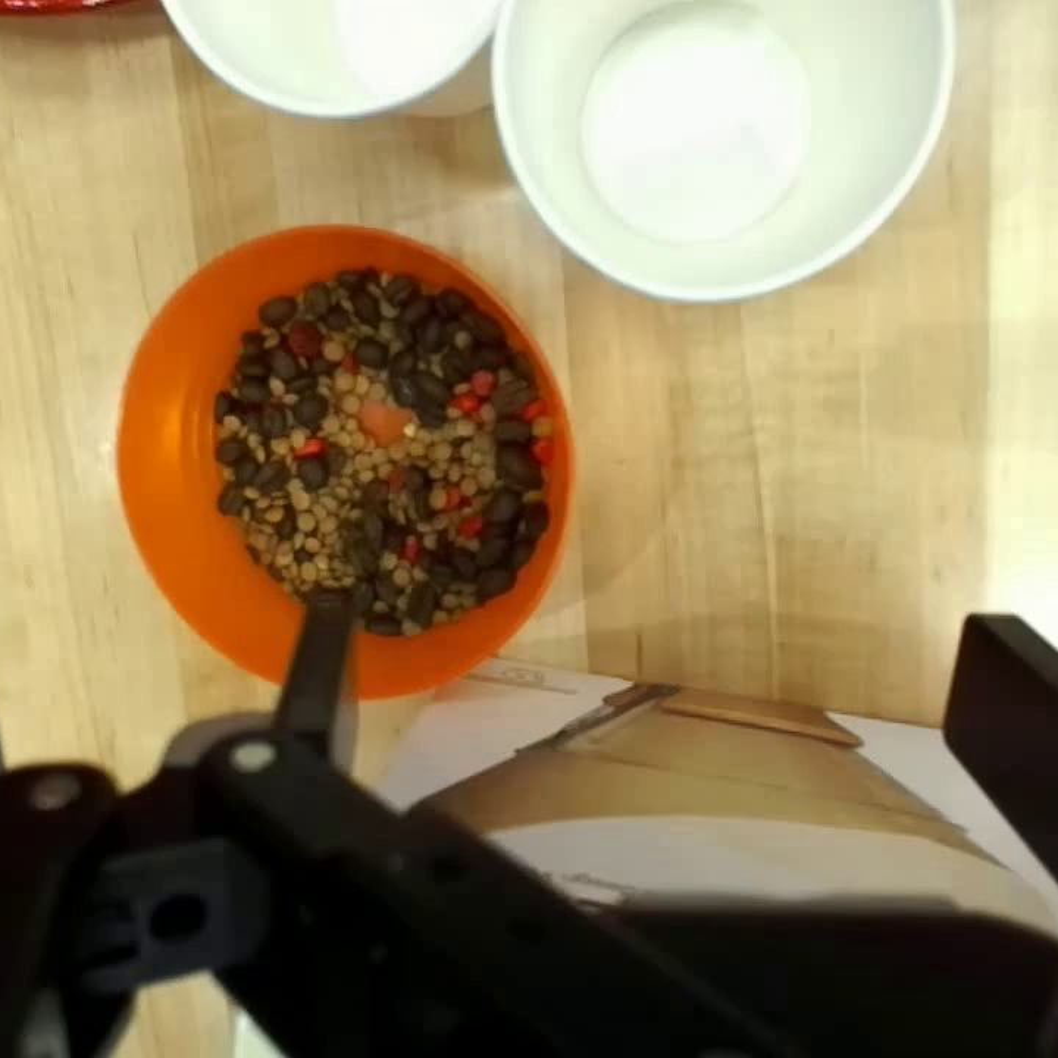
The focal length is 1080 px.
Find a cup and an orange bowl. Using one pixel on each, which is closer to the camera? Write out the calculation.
Cup: at (716, 122), depth ≈ 25.7 cm
Orange bowl: at (219, 589), depth ≈ 31.5 cm
Comparison: 25.7 < 31.5
Closer: cup
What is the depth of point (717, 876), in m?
0.210
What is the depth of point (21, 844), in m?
0.097
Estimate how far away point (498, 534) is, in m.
0.300
